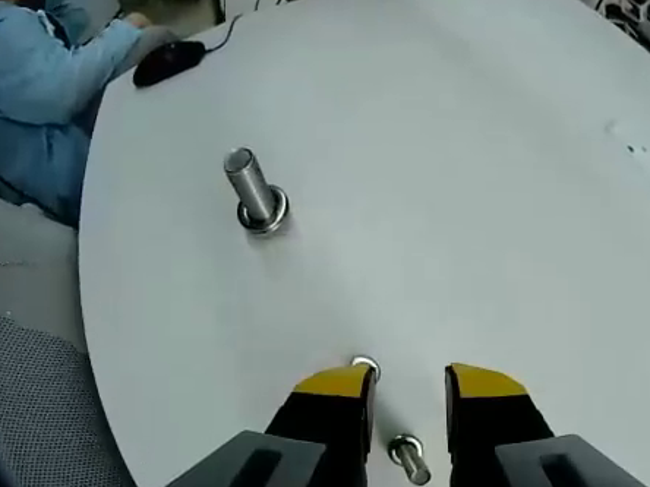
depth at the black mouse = 31 cm
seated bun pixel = not in the image
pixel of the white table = <494, 174>
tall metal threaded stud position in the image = <255, 190>
